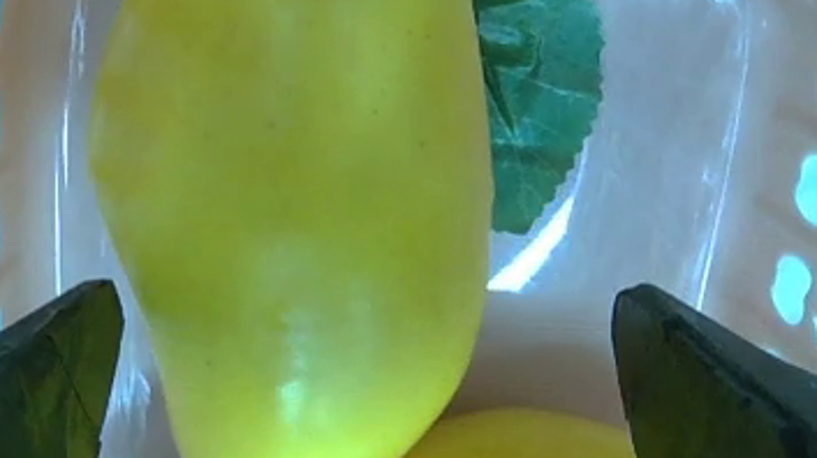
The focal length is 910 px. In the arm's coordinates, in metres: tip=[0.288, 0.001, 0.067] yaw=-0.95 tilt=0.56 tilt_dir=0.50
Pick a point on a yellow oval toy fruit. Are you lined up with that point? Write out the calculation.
Yellow oval toy fruit: at (290, 135)
Where the gripper would land: (366, 300)
Gap right in the image ~ -0.011 m
Gap up in the image ~ 0.030 m
Image right, in the arm's axes = (cos(yaw), sin(yaw)) = (cos(-0.95), sin(-0.95)) = (0.582, -0.813)
Image up, in the arm's axes = (-sin(yaw), cos(yaw)) = (0.813, 0.582)
Move = gap right * image right + gap up * image up = -0.011 * (0.582, -0.813) + 0.030 * (0.813, 0.582) = (0.018, 0.026) m
New position = tip + move = (0.288, 0.001) + (0.018, 0.026) = (0.306, 0.027) m
Distance to move = sqrt(0.018**2 + 0.026**2) = 0.032 m
Lined up (within 0.02 m)? 0.032 >= 0.02, so no
